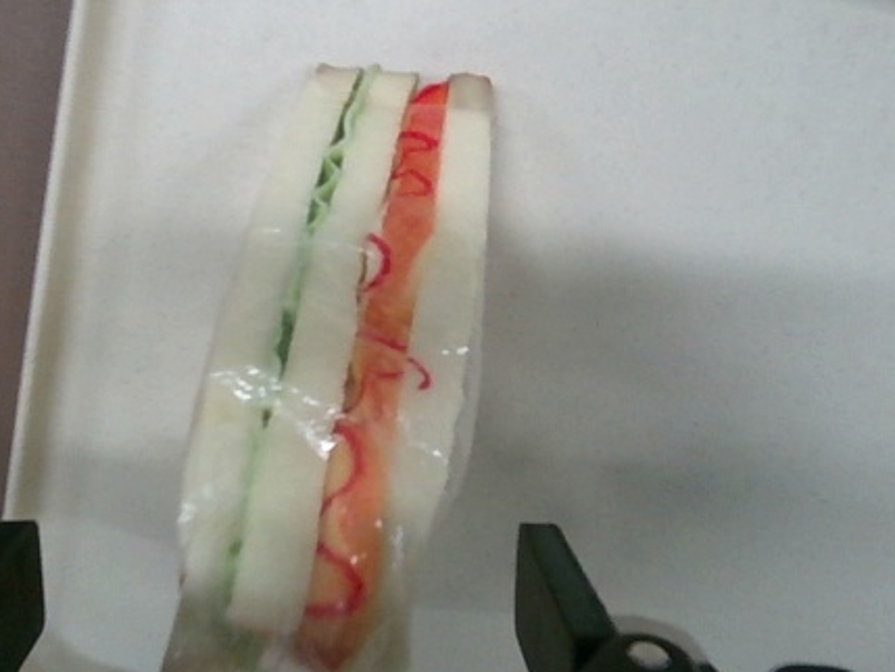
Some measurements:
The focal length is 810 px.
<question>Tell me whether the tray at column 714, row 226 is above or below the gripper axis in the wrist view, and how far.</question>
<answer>up by 56 millimetres</answer>
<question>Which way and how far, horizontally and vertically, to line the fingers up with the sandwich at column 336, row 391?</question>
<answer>right by 10 millimetres; up by 34 millimetres</answer>
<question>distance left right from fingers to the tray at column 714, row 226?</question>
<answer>right by 110 millimetres</answer>
